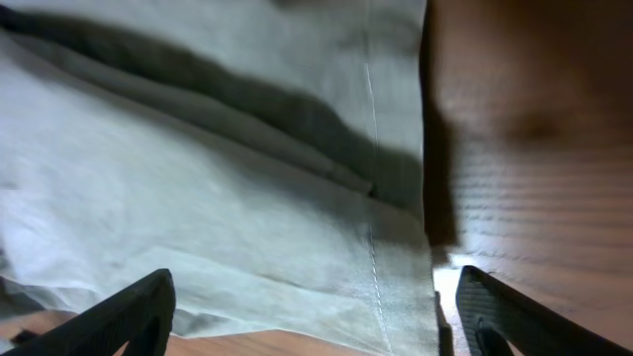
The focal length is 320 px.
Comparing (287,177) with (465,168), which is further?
(287,177)

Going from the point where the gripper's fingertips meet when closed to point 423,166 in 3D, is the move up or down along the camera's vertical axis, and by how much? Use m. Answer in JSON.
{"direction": "up", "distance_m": 0.039}

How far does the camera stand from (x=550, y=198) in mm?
119

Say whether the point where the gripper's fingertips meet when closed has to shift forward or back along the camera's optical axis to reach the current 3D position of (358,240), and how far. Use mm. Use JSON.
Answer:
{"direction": "forward", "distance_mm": 51}

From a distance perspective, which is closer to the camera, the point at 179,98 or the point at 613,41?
the point at 613,41

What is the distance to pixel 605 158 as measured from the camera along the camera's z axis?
0.106 metres

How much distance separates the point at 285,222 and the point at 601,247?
0.417 ft

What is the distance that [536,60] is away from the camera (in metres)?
0.103

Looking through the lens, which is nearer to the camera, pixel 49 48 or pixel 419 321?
pixel 419 321

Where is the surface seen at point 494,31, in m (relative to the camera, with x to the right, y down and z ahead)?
(0.059, -0.048, 0.104)

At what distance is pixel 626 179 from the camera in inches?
4.20

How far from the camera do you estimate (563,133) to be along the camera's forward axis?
0.355ft

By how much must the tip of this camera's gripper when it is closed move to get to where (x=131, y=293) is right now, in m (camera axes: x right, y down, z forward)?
(-0.043, -0.007, -0.019)

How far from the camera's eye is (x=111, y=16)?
158mm

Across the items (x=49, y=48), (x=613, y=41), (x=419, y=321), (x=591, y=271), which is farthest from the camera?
(x=49, y=48)

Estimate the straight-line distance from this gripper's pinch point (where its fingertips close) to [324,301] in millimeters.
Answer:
83

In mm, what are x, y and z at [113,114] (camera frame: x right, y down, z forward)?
(-105, -33, 166)

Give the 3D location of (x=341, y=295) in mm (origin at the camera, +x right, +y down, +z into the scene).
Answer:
(14, 61, 164)

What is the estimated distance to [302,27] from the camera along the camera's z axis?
126 millimetres

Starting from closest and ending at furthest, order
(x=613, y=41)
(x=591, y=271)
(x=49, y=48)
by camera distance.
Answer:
(x=613, y=41), (x=591, y=271), (x=49, y=48)

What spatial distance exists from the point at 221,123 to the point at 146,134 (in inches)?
1.68

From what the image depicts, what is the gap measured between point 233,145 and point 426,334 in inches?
5.23

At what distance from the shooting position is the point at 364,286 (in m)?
0.156

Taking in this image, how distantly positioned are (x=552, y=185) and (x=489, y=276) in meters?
0.057

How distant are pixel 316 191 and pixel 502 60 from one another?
8.7cm

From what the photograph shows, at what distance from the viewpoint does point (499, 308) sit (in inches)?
2.93

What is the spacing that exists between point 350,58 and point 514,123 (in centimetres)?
6.4
